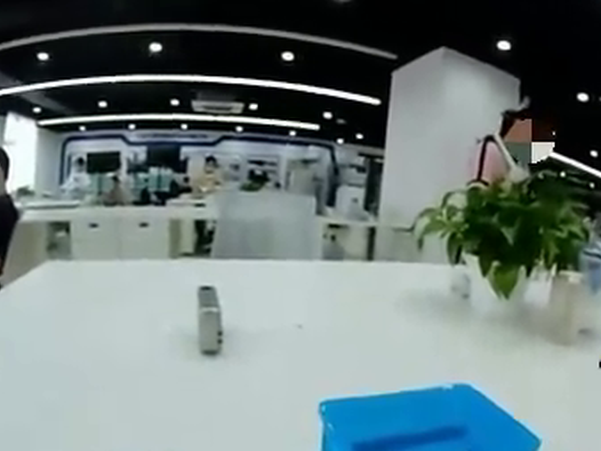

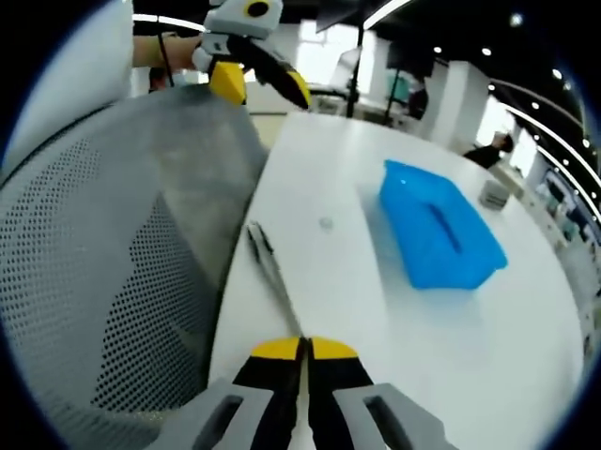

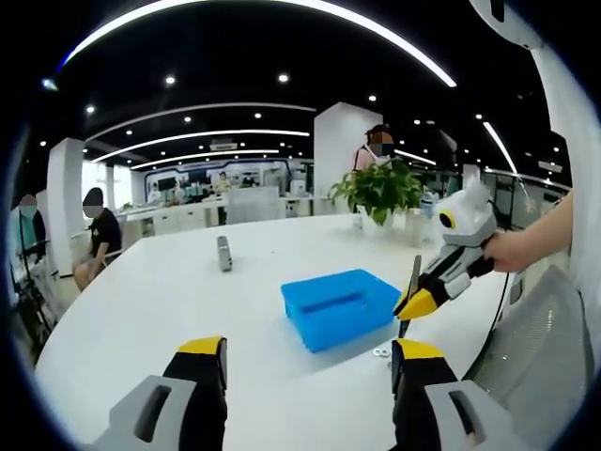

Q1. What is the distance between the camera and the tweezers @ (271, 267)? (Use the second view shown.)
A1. 164 mm

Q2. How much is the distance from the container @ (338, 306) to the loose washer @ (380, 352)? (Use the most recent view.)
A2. 129 mm

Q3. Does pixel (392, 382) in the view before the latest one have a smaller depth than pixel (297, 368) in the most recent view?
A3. yes

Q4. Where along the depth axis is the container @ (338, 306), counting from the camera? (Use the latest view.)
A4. 349 mm

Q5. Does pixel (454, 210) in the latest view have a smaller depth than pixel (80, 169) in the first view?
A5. yes

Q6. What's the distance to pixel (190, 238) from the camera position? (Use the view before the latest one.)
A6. 157 mm

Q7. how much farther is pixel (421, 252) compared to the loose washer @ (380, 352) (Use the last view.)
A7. 388 mm

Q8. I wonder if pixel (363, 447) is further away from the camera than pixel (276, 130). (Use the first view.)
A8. no

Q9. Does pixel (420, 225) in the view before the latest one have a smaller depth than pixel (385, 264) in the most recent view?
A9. yes

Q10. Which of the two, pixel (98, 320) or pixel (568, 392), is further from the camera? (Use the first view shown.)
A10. pixel (98, 320)

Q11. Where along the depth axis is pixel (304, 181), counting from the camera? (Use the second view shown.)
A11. 267 mm

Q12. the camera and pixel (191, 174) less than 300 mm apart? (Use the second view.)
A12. yes

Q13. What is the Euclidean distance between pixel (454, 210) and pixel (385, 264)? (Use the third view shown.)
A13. 360 mm

